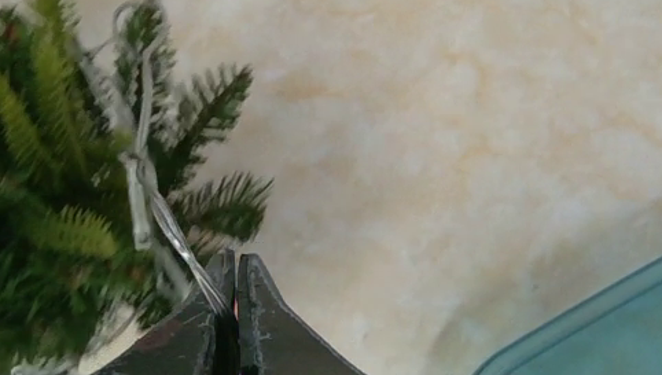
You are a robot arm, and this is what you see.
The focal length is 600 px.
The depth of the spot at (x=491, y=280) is 50.3 cm.
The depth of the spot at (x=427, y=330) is 49.7 cm.
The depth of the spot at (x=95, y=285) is 19.2 cm.
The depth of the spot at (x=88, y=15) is 55.2 cm.
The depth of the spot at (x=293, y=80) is 53.5 cm.
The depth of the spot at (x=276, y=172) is 52.2 cm.
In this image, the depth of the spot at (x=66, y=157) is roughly 18.8 cm.
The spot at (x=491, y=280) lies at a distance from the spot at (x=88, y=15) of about 44.1 cm.
